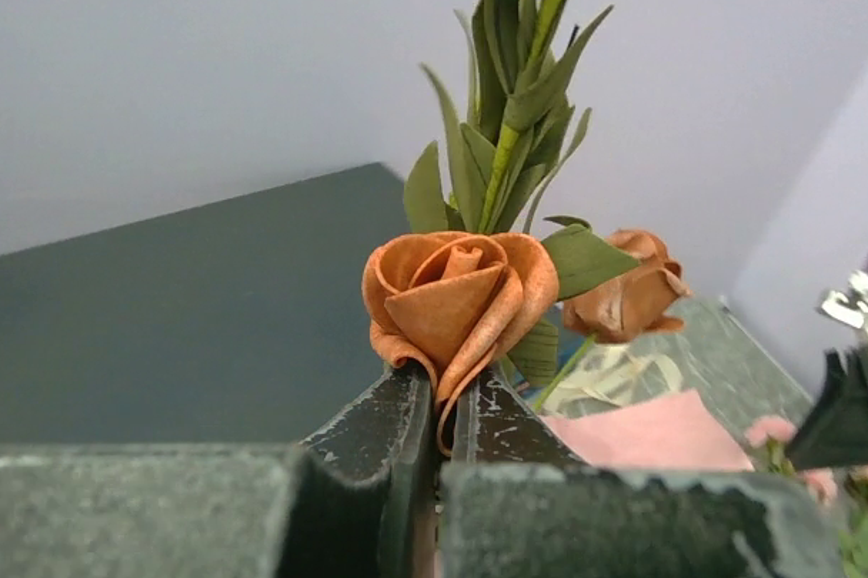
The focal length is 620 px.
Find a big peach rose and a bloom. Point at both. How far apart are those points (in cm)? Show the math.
Big peach rose: at (460, 289), depth ≈ 10.7 cm
Bloom: at (616, 313), depth ≈ 20.1 cm
Difference in the image plane ≈ 4.8 cm
Depth difference = 20.1 - 10.7 = 9.4 cm
Straight-line distance = √(difference in the image plane² + depth difference²) = √(4.8² + 9.4²) = 10.6 cm
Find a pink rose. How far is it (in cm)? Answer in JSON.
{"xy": [771, 427], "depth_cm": 81.9}
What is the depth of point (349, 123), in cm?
58.8
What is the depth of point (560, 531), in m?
0.032
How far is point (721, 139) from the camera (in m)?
0.830
